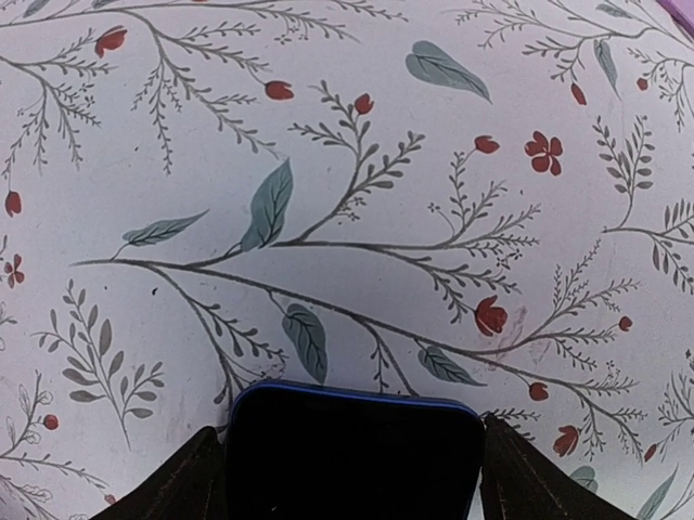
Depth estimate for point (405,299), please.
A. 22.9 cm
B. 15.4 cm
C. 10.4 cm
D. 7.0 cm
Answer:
C. 10.4 cm
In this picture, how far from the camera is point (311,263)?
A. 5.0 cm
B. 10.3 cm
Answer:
B. 10.3 cm
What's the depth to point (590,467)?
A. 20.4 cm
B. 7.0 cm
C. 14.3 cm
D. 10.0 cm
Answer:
D. 10.0 cm
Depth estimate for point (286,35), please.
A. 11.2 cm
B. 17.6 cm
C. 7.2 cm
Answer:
A. 11.2 cm
